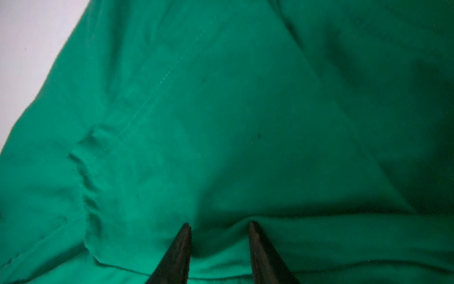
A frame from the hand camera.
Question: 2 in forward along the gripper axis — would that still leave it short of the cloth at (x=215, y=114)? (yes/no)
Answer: no

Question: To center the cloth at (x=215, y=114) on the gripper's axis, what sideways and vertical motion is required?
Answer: 0.1 in left, then 2.3 in up

